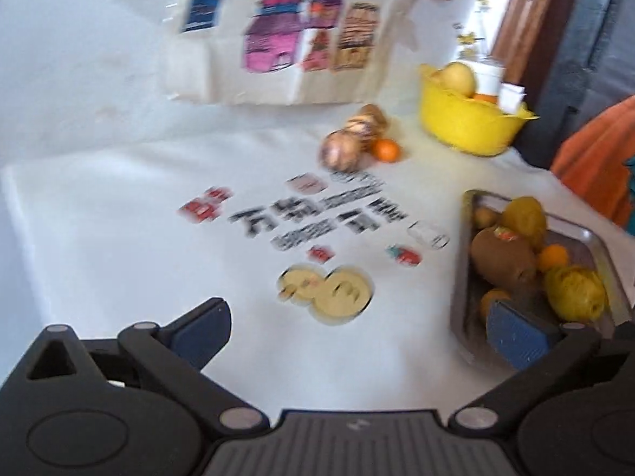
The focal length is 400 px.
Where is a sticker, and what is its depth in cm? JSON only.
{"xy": [398, 253], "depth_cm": 35.3}
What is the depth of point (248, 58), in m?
0.419
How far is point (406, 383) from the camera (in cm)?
23.2
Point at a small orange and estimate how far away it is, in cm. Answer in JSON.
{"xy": [555, 255], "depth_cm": 37.3}
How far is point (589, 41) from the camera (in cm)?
76.6
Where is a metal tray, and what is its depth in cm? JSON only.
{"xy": [585, 245], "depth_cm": 46.4}
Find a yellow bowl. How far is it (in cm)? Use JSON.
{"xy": [470, 125], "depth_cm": 60.1}
